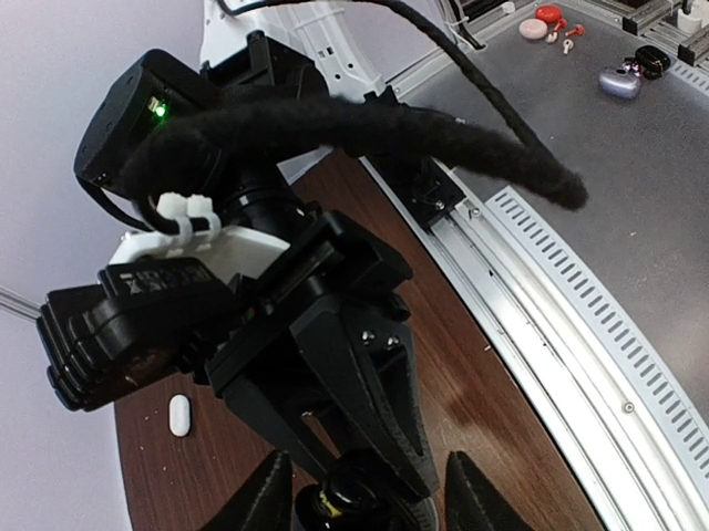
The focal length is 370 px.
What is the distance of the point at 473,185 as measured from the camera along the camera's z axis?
44.5 centimetres

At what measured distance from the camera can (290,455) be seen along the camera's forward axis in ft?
0.417

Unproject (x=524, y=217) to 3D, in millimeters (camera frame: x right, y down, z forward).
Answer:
(183, -68, 395)

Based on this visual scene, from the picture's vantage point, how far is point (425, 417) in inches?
14.25

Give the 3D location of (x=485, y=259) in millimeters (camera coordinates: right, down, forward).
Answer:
(136, -20, 401)

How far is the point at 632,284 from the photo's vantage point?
307 millimetres

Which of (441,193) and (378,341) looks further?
(441,193)

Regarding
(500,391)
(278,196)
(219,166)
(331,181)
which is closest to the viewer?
(219,166)

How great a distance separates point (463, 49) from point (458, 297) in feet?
1.506

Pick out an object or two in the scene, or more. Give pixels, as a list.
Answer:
- cable [442,127]

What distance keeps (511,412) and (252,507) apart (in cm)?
31.8

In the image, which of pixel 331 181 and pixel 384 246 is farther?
pixel 331 181

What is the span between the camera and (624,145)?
360 mm

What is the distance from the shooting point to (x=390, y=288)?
159 mm

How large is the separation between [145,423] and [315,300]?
646mm

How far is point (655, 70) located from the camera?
1.161ft

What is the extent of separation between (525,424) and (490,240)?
0.204 metres

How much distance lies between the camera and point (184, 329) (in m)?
0.082
